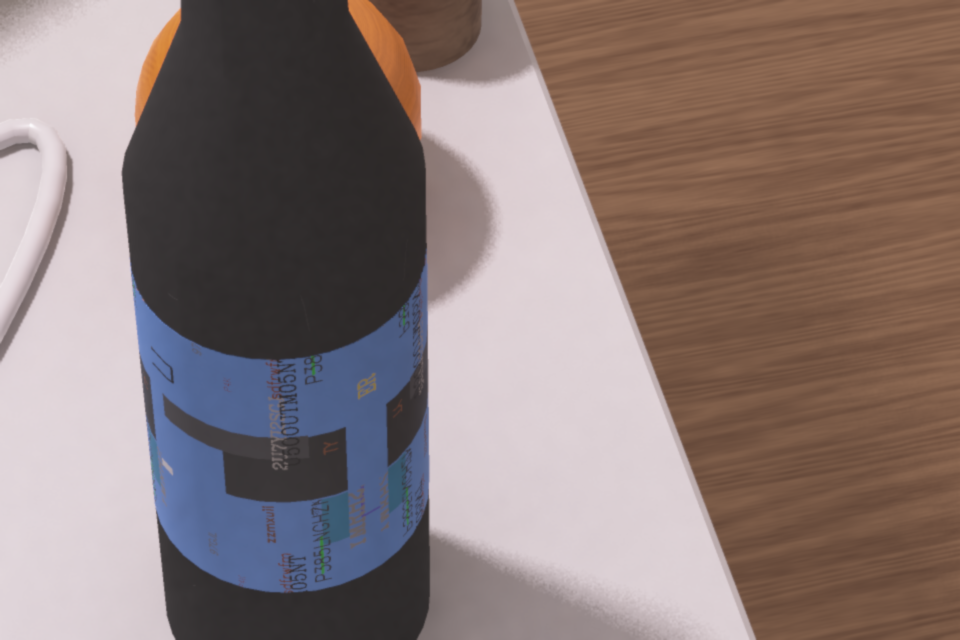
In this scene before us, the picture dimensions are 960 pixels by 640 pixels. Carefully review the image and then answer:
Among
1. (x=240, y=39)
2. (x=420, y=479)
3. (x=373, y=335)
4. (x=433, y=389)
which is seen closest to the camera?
(x=240, y=39)

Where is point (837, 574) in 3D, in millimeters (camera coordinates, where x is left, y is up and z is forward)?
(-200, -142, 1961)

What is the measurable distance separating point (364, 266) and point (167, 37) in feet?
0.580

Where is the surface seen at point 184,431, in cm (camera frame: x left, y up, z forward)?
(6.0, -2.3, 71.7)

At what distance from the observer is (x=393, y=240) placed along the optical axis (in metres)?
0.682

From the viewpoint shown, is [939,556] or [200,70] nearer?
[200,70]

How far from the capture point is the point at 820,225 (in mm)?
2139

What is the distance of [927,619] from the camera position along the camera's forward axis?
1.940 m

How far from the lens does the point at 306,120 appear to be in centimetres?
65.9

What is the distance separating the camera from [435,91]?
0.904 metres

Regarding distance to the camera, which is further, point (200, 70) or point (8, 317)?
point (8, 317)

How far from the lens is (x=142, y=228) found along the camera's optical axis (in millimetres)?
682

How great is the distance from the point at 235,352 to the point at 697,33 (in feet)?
5.200

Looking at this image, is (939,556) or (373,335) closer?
(373,335)

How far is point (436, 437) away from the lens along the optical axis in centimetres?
82.7

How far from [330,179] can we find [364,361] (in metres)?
0.048

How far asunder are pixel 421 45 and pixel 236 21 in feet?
0.852

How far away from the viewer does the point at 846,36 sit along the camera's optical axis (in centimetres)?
225.1

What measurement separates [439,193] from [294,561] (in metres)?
0.167

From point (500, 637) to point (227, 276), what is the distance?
14.9 cm

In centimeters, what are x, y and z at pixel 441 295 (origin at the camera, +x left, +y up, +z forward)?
(0.9, 0.6, 85.7)

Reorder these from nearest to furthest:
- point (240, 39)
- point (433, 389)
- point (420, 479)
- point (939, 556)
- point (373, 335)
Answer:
point (240, 39), point (373, 335), point (420, 479), point (433, 389), point (939, 556)

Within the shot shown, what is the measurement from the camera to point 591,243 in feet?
2.850
